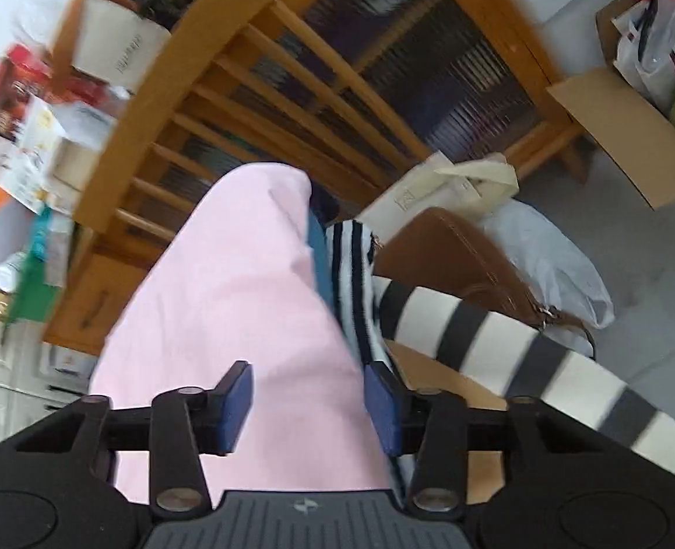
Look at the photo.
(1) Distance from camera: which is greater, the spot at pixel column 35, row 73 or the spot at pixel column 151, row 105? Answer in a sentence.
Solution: The spot at pixel column 35, row 73 sits farther back.
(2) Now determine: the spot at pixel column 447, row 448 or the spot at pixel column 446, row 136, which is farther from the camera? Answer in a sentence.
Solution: The spot at pixel column 446, row 136 is deeper.
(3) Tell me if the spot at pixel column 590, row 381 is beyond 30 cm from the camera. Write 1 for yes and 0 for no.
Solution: 0
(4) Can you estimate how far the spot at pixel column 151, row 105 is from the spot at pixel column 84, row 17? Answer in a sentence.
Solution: That's roughly 20.5 cm.
